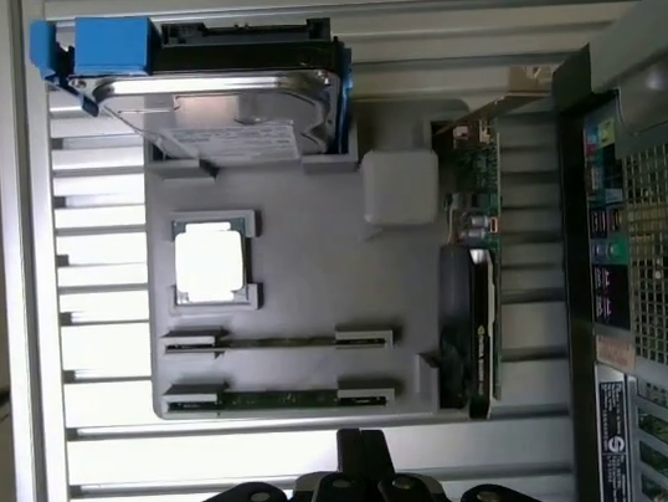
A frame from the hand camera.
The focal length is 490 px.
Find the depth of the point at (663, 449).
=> The depth is 282 mm.
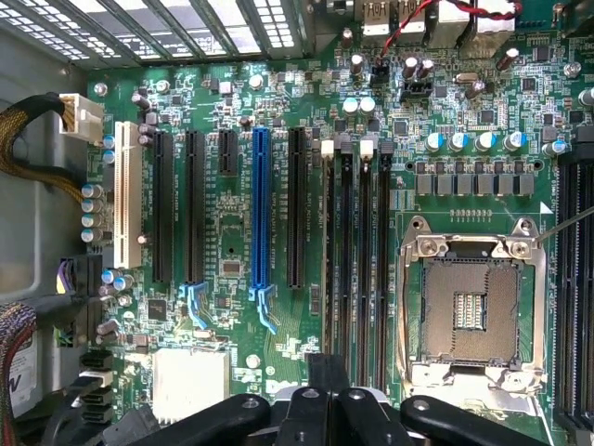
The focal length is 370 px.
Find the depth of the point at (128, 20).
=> The depth is 177 mm.
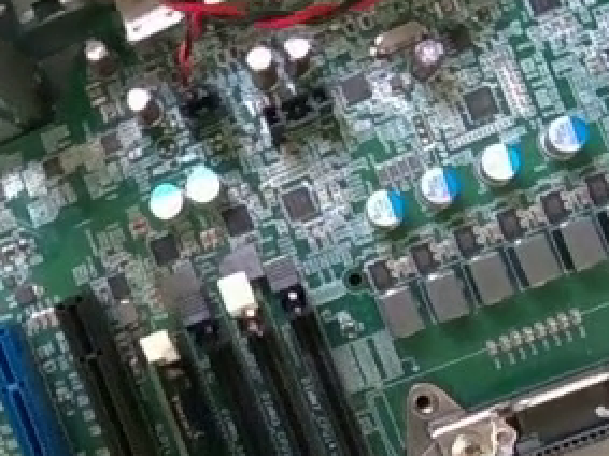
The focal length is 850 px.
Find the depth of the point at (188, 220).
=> The depth is 203 mm.
